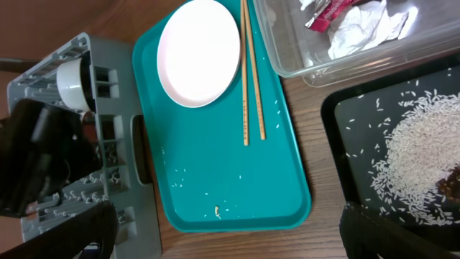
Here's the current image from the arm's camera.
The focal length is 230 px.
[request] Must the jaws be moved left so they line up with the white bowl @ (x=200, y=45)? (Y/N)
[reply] Y
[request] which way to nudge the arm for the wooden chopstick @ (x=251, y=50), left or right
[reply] Right
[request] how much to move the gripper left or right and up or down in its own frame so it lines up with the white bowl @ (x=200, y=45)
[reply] 5.3 cm left, 3.3 cm up
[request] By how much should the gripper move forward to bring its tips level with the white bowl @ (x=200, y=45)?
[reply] 37.2 cm
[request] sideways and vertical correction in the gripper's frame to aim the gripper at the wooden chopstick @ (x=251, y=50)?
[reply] 3.6 cm right, 3.0 cm up
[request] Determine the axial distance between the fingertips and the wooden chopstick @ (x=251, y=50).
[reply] 31.6 cm
